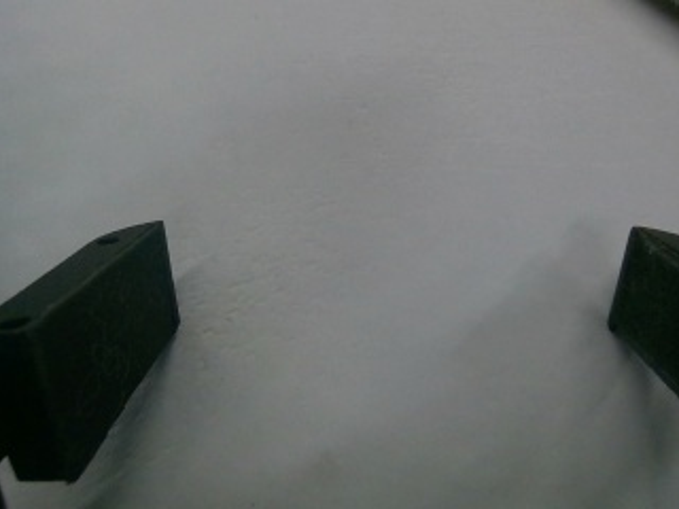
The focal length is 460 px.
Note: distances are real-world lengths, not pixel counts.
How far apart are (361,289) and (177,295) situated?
40 millimetres

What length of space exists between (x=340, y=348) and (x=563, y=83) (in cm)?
9.7

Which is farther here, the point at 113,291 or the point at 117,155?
the point at 117,155

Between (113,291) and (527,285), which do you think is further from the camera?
(527,285)

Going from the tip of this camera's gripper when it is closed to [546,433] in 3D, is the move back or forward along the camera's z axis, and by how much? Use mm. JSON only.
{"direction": "back", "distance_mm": 19}

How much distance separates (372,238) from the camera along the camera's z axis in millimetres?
107

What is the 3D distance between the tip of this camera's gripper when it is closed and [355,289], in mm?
15

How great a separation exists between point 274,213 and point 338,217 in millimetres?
15

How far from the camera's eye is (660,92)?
4.86 inches

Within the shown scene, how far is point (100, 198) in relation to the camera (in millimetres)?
113

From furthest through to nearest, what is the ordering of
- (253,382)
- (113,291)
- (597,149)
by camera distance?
(597,149)
(253,382)
(113,291)

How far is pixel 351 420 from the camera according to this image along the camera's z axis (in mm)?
90

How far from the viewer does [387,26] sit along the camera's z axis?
136 mm

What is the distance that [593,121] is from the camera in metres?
0.12

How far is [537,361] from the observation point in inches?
3.71

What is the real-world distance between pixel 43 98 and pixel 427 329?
11.7 cm

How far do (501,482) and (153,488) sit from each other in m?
0.07

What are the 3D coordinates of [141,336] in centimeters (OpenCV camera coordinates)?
(-3.3, 1.4, 7.9)

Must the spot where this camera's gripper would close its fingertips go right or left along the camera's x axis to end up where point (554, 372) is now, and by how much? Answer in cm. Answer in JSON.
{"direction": "right", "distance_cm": 3.4}

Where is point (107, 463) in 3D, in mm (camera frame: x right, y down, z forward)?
(-43, 39, 88)

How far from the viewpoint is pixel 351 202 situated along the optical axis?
0.11 m

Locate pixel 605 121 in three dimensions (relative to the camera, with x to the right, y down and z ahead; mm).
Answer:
(72, -36, 120)

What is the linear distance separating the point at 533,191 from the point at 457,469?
6.7 cm

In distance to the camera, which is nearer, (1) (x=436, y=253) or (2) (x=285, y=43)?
(1) (x=436, y=253)

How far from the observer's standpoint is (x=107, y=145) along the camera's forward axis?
0.12 metres

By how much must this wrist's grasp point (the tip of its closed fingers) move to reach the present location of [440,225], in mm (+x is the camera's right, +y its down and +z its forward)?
(13, -2, 1)

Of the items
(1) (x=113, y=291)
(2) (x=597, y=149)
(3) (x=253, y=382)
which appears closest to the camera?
(1) (x=113, y=291)
